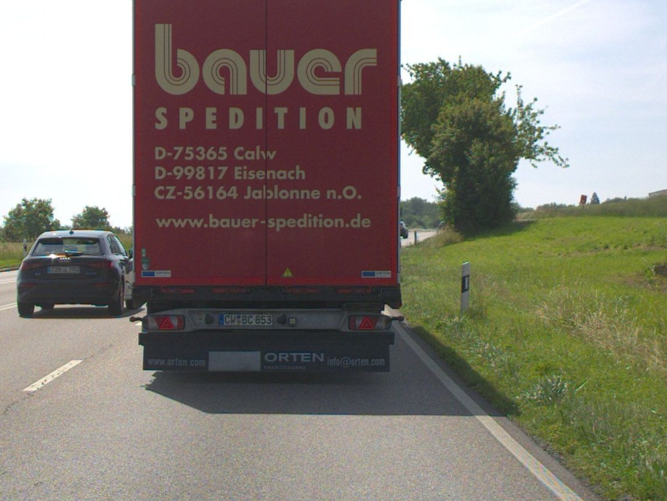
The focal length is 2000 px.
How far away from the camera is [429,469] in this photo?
12624 millimetres

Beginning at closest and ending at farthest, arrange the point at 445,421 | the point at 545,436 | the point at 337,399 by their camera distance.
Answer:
the point at 545,436 < the point at 445,421 < the point at 337,399

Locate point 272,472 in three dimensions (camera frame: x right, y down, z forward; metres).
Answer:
(-0.37, 1.35, 12.23)

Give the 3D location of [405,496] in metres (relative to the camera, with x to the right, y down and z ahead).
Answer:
(0.41, 1.38, 11.39)

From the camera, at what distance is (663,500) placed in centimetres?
1118

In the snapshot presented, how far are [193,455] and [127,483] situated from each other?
1.54 metres

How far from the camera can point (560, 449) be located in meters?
14.0

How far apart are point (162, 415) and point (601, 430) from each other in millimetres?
3845

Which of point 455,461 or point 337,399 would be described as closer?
point 455,461

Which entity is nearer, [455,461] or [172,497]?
[172,497]

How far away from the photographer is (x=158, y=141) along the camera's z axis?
60.3 feet

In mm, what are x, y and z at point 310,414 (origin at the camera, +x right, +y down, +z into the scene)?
(-183, 1306, 16066)

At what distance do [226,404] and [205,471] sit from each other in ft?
14.8

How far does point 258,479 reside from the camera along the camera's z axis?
1204cm

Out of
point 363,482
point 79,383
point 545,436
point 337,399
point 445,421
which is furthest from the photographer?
point 79,383

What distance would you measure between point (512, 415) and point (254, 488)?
5.10 meters

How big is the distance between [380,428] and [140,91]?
191 inches

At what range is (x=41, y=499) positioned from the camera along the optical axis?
1108 centimetres

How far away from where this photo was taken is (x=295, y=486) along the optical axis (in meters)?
11.7

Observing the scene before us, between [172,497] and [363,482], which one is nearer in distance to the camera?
[172,497]

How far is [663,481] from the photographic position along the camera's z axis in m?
11.3

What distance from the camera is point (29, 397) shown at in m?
17.5

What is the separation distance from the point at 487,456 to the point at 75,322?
17.9 metres
